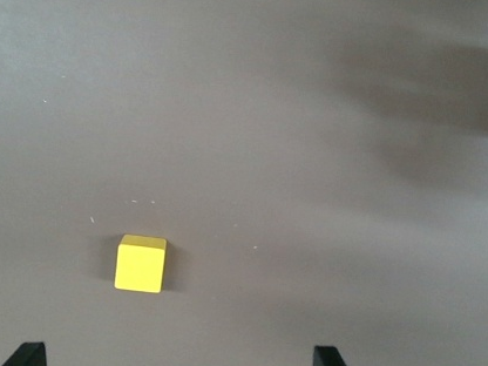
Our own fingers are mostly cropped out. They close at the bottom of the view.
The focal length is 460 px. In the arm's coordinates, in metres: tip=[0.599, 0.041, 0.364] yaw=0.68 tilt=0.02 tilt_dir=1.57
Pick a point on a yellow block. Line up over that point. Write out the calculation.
Yellow block: pixel (139, 272)
Going straight down, the gripper lands at: (198, 210)
Error right in the picture ≈ -0.063 m
Error up in the picture ≈ -0.057 m
Picture right, in the arm's axes = (cos(yaw), sin(yaw)) = (cos(0.68), sin(0.68)) = (0.778, 0.629)
Picture up, in the arm's axes = (-sin(yaw), cos(yaw)) = (-0.629, 0.778)
Move = error right * picture right + error up * picture up = -0.063 * (0.778, 0.629) + (-0.057) * (-0.629, 0.778) = (-0.013, -0.084) m
Goal = tip + move = (0.599, 0.041) + (-0.013, -0.084) = (0.586, -0.043) m
Distance to move = sqrt((-0.013)^2 + (-0.084)^2) = 0.085 m
Lined up already (within 0.02 m)? 0.085 >= 0.02, so no
